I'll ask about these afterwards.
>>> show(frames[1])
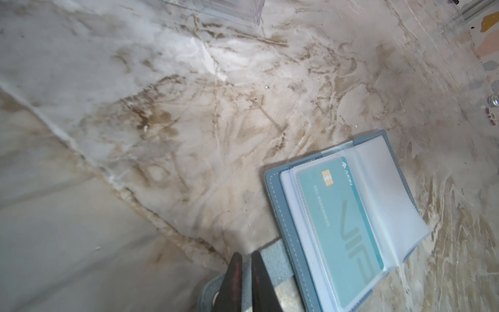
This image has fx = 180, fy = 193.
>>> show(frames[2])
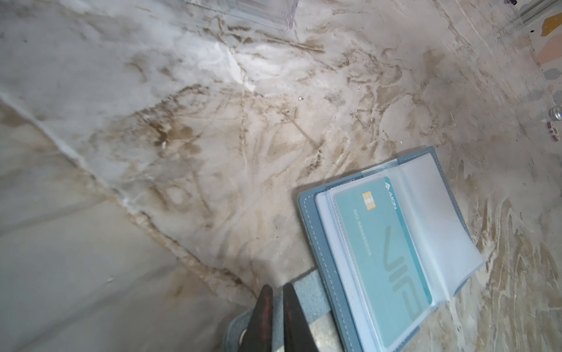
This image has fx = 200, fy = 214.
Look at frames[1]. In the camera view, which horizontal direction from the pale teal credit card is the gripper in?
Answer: Left
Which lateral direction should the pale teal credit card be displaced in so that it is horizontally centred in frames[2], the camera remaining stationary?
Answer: Left
